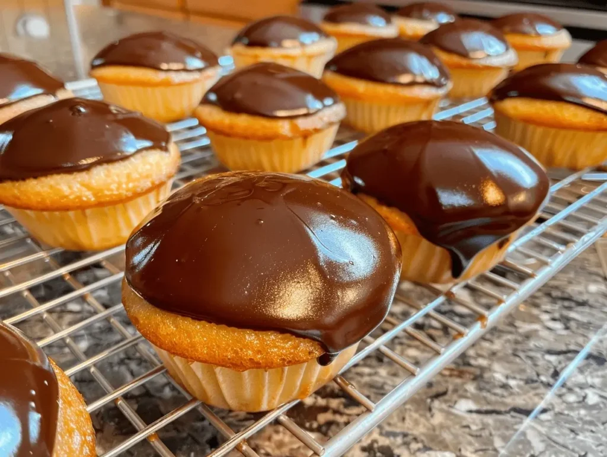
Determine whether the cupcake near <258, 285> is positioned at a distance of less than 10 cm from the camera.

No

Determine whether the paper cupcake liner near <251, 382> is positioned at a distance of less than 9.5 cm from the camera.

No

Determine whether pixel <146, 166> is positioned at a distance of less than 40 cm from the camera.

Yes

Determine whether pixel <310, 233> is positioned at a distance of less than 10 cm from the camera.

No

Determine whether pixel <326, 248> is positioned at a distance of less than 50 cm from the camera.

Yes

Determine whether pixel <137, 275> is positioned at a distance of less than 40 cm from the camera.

Yes

